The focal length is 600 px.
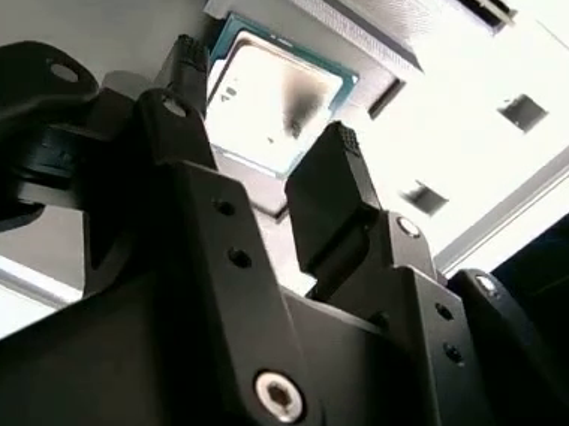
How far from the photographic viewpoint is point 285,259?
0.211 meters

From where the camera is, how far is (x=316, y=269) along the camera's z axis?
0.467 ft

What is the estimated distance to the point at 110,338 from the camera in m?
0.071

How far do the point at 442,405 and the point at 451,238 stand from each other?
0.459ft

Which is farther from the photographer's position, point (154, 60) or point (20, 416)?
point (154, 60)

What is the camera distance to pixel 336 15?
0.497 ft

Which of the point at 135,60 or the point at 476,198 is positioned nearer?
the point at 135,60

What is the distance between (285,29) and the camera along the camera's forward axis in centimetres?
15.2

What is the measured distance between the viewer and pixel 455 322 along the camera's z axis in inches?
4.22

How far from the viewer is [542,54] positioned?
7.04 inches

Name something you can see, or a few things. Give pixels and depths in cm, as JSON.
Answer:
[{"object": "cpu", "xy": [268, 94], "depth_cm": 15.8}]

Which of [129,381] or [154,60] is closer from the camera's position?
[129,381]

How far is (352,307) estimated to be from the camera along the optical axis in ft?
0.393

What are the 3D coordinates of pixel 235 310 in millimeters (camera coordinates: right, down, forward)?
(-6, 13, 76)

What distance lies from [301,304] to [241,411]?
3.3 centimetres

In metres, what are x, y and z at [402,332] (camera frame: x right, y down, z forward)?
(0.019, 0.020, 0.101)

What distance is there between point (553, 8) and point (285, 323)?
13.5cm
